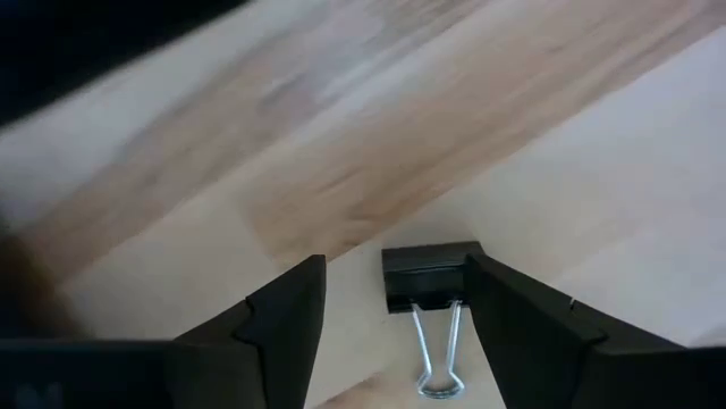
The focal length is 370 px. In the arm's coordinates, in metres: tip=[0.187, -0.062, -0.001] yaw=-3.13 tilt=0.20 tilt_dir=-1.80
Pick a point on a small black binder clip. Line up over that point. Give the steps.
Small black binder clip: at (431, 283)
Spot straight below the gripper: (399, 272)
Gap right in the image ≈ 0.009 m
Gap up in the image ≈ -0.003 m
Image right, in the arm's axes = (cos(yaw), sin(yaw)) = (cos(-3.13), sin(-3.13)) = (-1.000, -0.012)
Image up, in the arm's axes = (-sin(yaw), cos(yaw)) = (0.012, -1.000)
Move = gap right × image right + gap up × image up = 0.009 × (-1.000, -0.012) + (-0.003) × (0.012, -1.000) = (-0.009, 0.003) m
New position = tip + move = (0.187, -0.062) + (-0.009, 0.003) = (0.178, -0.059) m
Length of the move = √((-0.009)² + 0.003²) = 0.009 m
Lined up before moving (within 0.02 m)? 0.009 < 0.02, so yes
